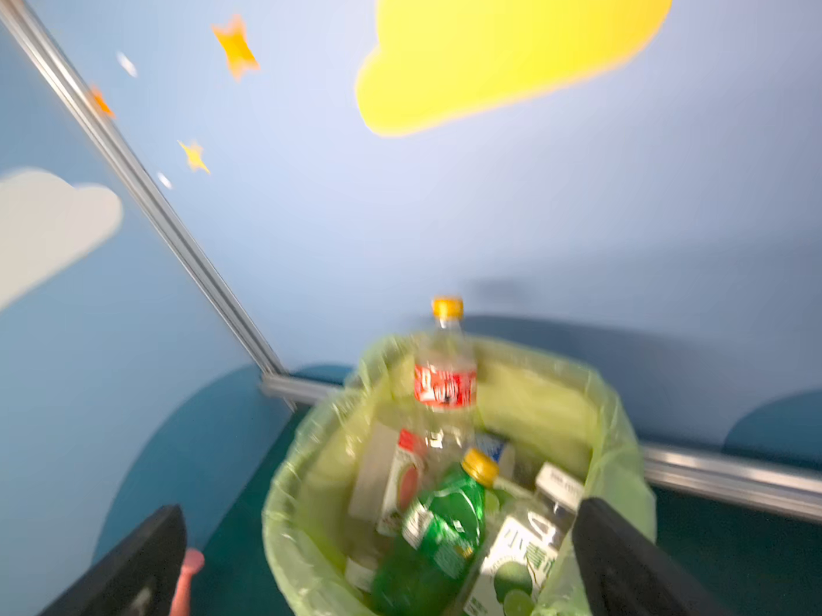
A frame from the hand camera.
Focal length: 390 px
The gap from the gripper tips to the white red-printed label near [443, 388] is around 31.4 cm.
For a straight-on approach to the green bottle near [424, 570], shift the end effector 4.9 cm to the right and 25.2 cm down.
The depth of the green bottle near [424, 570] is 32.9 cm.
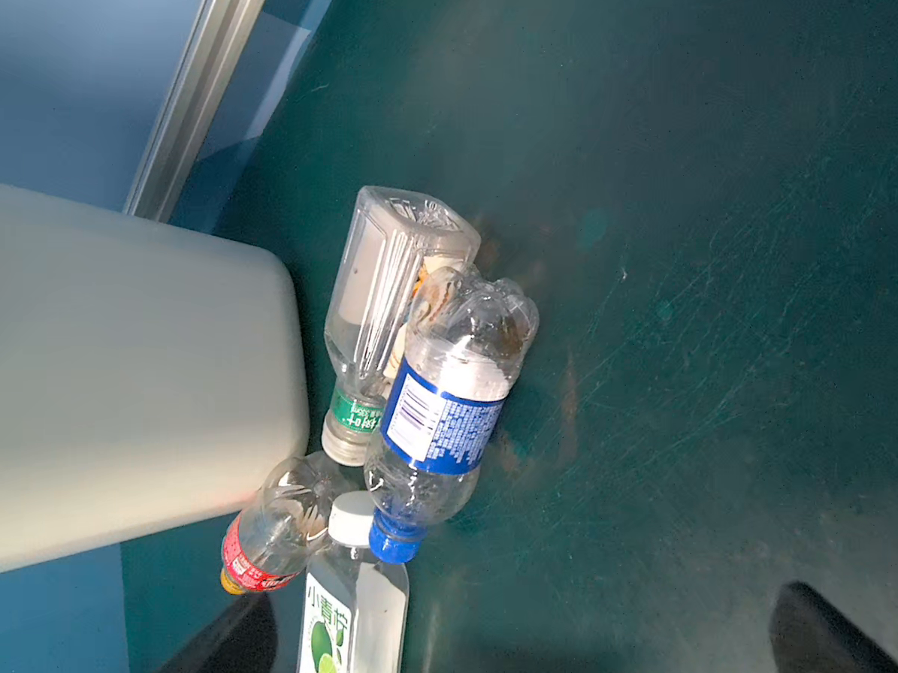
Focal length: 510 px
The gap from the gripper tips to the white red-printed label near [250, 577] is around 33.1 cm.
